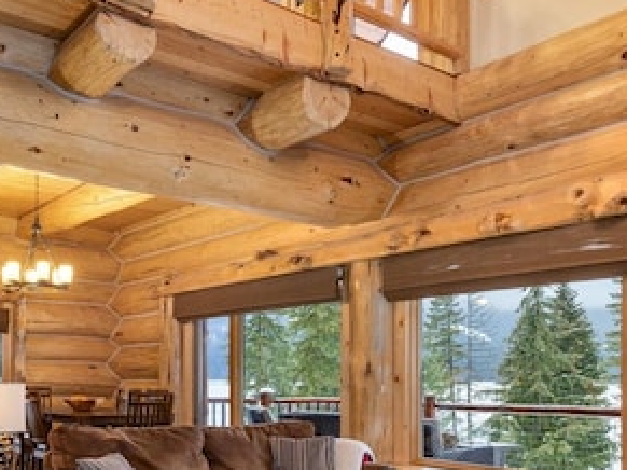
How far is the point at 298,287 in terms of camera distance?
5.89 metres

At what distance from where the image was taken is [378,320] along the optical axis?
209 inches

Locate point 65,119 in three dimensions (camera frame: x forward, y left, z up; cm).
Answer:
(366, 125, 58)

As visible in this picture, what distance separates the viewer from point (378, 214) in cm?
528

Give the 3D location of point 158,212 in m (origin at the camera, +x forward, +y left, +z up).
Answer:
(7.59, 1.60, 0.23)

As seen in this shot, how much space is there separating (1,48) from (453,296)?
3278mm

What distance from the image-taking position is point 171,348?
7.38 meters

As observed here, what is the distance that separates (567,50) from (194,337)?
14.1 ft

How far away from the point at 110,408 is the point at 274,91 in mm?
4416

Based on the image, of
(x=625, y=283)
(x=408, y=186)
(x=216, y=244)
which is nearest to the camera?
(x=625, y=283)

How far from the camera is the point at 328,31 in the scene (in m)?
4.08

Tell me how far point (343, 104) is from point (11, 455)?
2.59 meters

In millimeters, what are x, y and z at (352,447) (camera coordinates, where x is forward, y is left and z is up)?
(4760, -225, -1324)

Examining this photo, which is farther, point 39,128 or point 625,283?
point 625,283

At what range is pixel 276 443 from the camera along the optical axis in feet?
15.7

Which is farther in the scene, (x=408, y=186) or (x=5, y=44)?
(x=408, y=186)

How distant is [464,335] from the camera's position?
5.20m

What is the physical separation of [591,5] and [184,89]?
90.3 inches

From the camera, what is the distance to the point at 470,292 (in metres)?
4.86

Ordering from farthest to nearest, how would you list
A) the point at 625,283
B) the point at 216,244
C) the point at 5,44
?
the point at 216,244 → the point at 625,283 → the point at 5,44

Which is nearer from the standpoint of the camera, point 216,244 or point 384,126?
point 384,126

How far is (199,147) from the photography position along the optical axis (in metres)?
4.27

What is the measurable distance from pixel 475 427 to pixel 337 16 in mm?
2794
